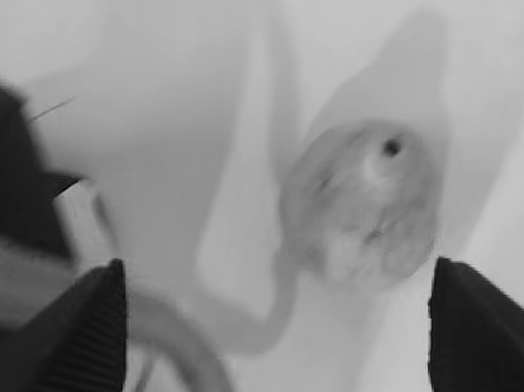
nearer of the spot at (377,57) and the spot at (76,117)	the spot at (377,57)
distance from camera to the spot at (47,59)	36.9 cm
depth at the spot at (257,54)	33.2 cm
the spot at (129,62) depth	35.6 cm
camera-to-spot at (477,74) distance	29.7 cm
